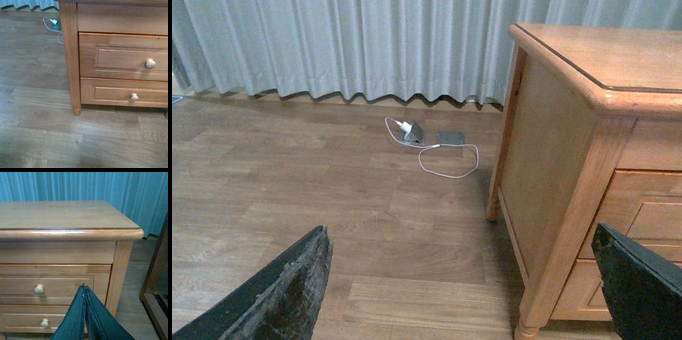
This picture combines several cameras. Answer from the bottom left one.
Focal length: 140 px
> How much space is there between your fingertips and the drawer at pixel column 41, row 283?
Approx. 289 millimetres
